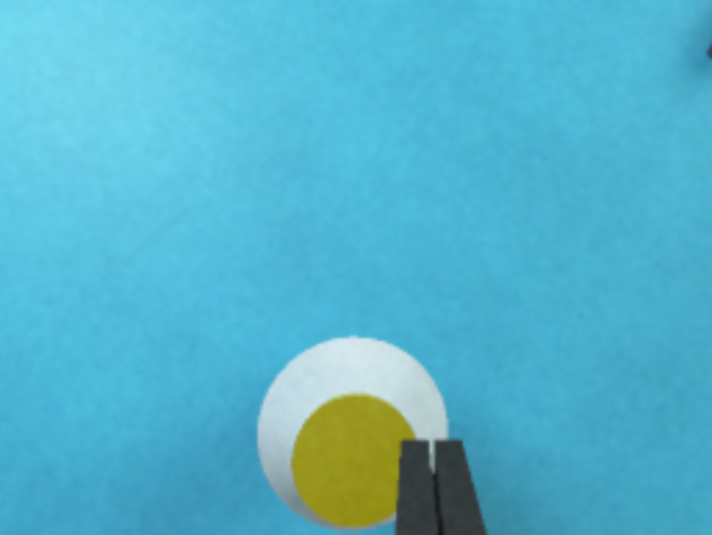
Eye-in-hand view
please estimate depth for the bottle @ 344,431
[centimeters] 17.4 centimeters, roughly.
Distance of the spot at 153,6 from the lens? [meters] I'd estimate 0.381 meters.
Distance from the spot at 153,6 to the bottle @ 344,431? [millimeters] Straight line: 286 millimeters.
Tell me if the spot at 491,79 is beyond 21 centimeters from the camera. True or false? True.
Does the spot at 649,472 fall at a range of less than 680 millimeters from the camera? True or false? True.
